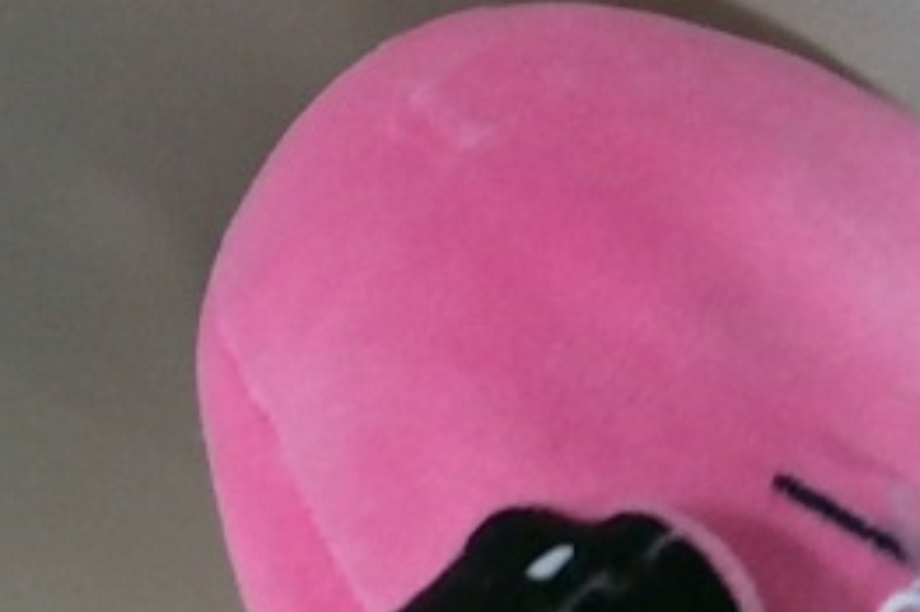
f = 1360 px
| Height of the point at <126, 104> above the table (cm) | 0.0 |
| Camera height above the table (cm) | 27.1 |
